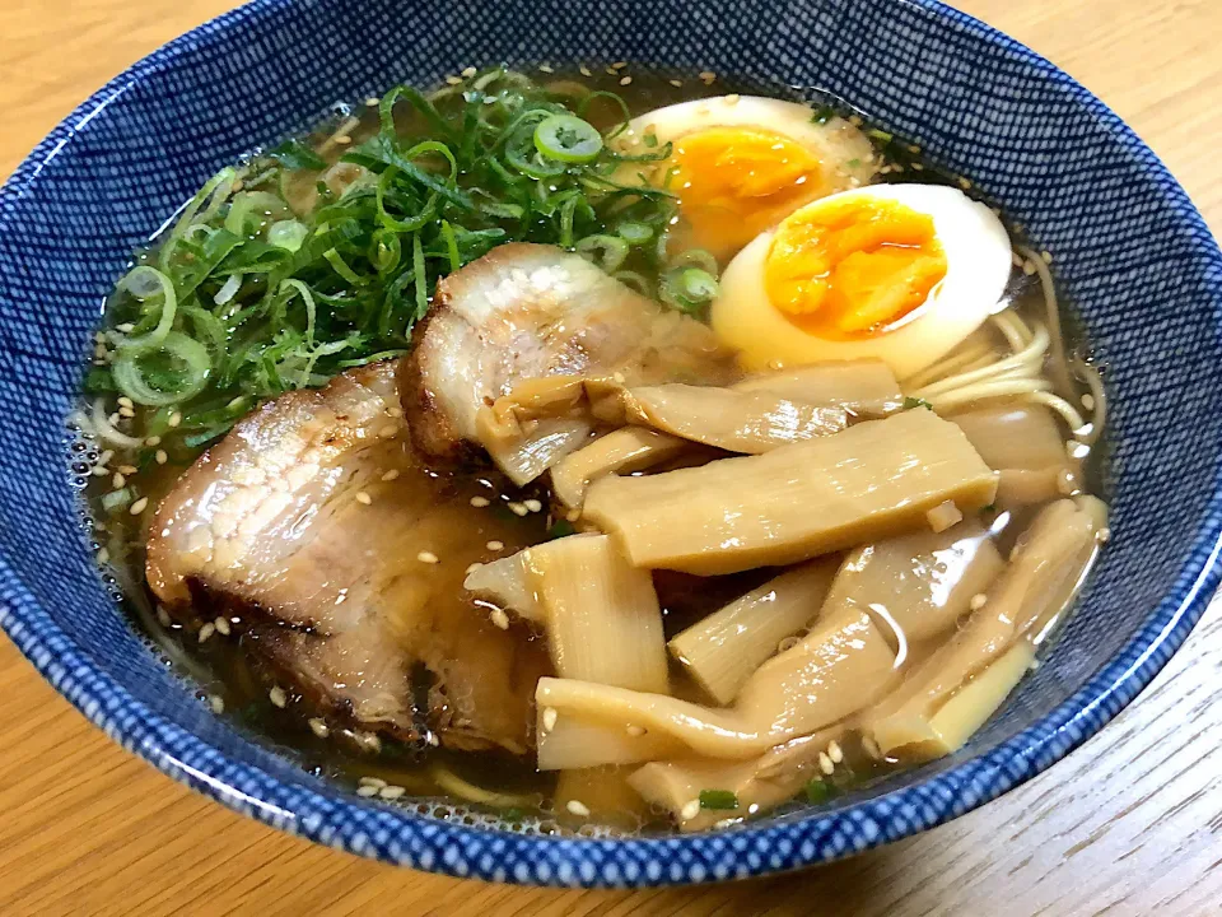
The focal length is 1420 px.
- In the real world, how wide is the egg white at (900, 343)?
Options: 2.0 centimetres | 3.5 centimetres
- 3.5 centimetres
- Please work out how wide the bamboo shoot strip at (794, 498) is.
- 1.7 centimetres
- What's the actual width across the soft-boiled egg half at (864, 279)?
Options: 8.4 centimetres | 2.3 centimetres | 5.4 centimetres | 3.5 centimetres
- 3.5 centimetres
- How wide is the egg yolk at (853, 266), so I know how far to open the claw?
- 3.3 centimetres
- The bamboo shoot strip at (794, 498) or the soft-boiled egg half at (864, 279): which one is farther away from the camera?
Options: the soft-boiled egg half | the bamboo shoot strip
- the soft-boiled egg half
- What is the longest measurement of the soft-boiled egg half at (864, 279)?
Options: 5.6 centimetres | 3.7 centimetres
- 5.6 centimetres
